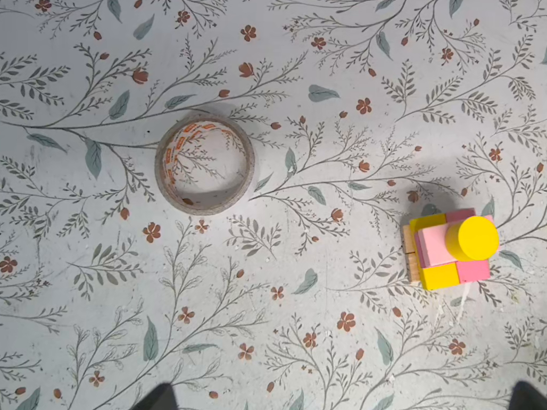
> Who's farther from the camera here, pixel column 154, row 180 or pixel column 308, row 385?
Farther: pixel column 154, row 180
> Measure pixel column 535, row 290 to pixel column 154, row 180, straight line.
They're about 38.0cm apart.
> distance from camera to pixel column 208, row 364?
33.8cm or so.
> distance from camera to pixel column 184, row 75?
I'd estimate 39.0cm.
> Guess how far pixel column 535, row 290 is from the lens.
I'd say 30.5cm.
